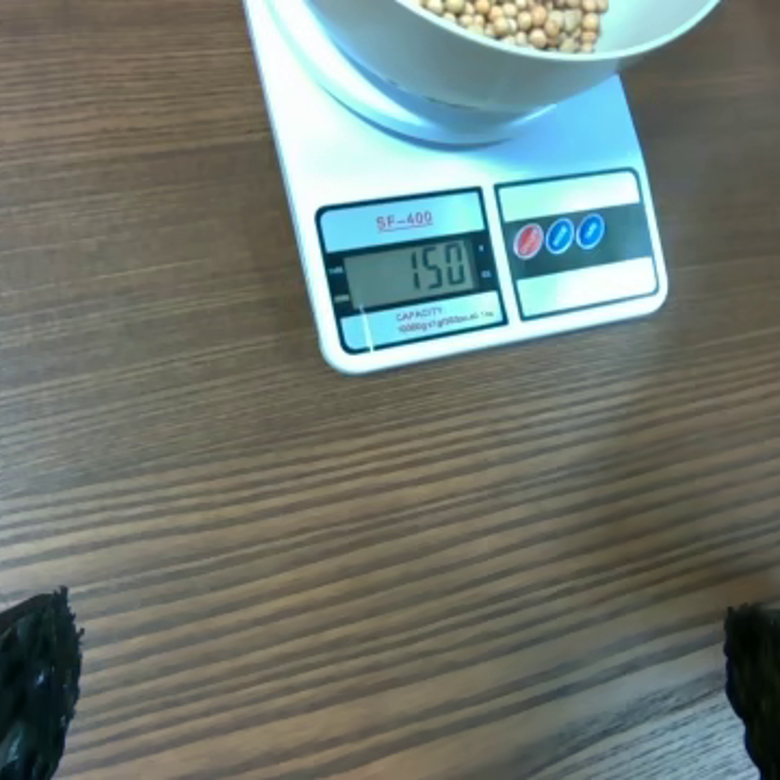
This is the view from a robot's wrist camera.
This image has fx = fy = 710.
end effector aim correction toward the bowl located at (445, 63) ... Right 0.7 cm, then up 6.8 cm
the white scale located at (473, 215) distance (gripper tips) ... 20.8 cm
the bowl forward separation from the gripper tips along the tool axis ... 15.9 cm
